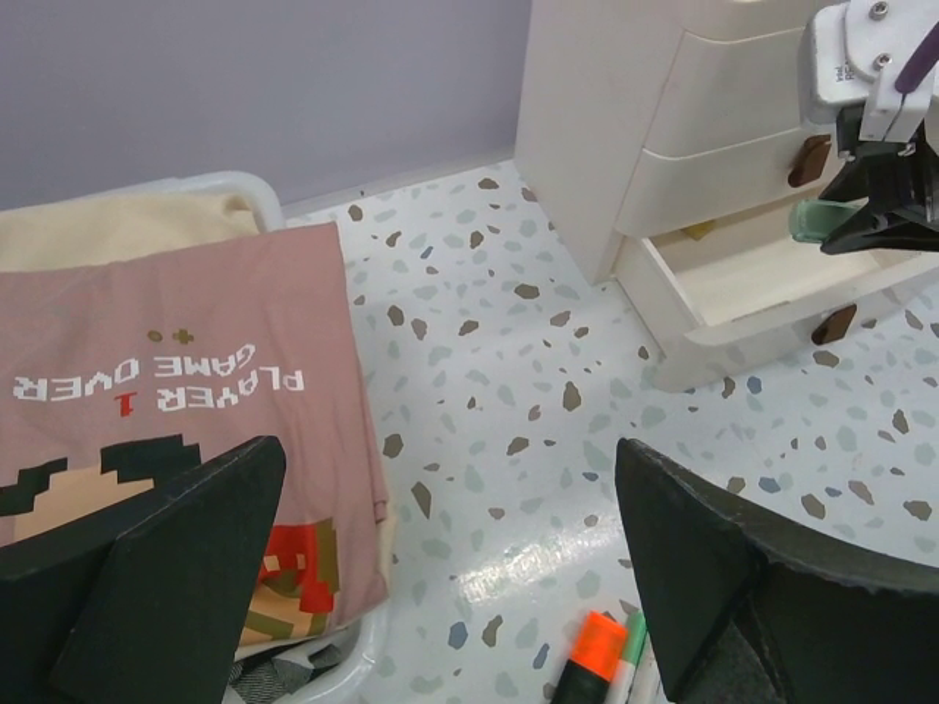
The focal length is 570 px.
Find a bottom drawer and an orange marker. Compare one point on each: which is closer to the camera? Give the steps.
Bottom drawer: at (735, 299), depth ≈ 49.0 cm
Orange marker: at (592, 666), depth ≈ 34.0 cm
Compare the depths: 34.0 < 49.0
Answer: orange marker
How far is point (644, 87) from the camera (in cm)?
33.7
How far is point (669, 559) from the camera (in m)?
0.108
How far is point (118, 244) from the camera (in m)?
0.359
